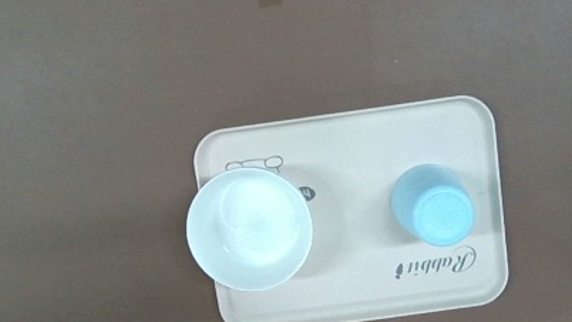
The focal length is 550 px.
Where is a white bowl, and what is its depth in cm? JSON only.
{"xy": [251, 220], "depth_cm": 55.9}
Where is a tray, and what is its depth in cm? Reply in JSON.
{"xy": [364, 272], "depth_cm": 58.3}
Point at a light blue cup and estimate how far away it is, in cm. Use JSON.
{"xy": [430, 201], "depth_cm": 48.1}
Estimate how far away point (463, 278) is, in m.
0.582
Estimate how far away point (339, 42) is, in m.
0.549
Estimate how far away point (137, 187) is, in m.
0.574
